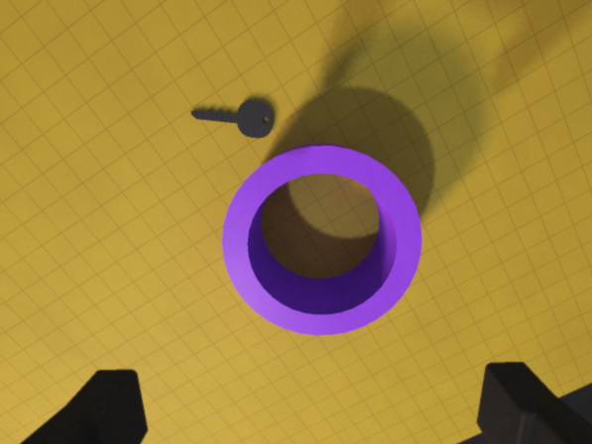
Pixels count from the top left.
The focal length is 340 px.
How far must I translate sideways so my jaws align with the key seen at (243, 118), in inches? 1.5 in to the left
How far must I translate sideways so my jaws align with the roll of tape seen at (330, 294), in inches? 0.5 in to the right
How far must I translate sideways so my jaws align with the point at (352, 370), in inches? 1.2 in to the right
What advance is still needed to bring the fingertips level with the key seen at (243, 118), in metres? approx. 0.141 m
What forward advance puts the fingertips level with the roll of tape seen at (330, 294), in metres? approx. 0.119 m
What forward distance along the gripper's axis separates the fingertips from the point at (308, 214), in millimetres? approx. 144 mm
